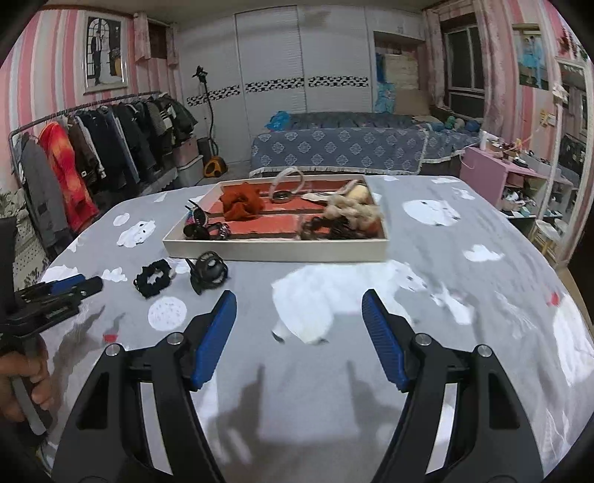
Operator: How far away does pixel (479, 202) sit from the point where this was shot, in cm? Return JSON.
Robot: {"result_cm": 37.1}
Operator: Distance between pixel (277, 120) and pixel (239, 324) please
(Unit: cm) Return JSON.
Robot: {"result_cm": 279.9}
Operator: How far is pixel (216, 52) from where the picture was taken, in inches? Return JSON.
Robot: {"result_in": 98.5}
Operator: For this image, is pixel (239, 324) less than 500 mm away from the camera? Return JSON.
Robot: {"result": true}
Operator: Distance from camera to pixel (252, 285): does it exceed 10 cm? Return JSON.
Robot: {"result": true}
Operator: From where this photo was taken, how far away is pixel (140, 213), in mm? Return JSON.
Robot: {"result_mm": 499}
